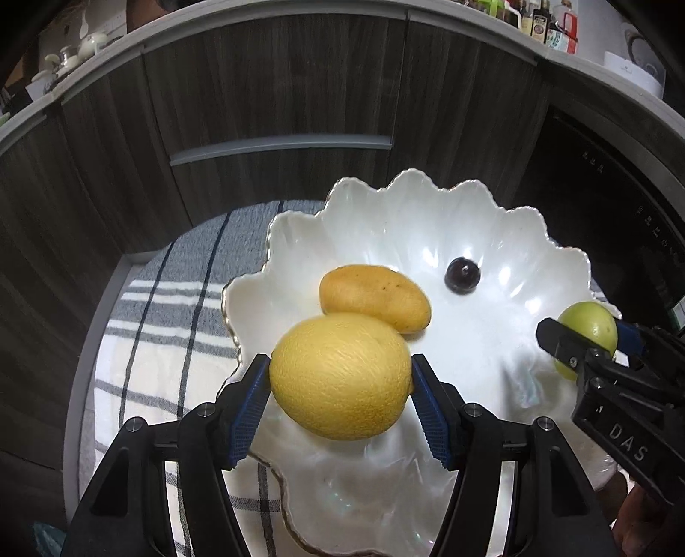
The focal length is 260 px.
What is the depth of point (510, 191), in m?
0.635
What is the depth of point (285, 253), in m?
0.167
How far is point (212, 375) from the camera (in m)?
0.168
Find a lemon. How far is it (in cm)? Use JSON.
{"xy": [338, 370], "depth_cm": 8.8}
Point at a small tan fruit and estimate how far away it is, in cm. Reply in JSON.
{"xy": [374, 291], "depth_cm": 16.4}
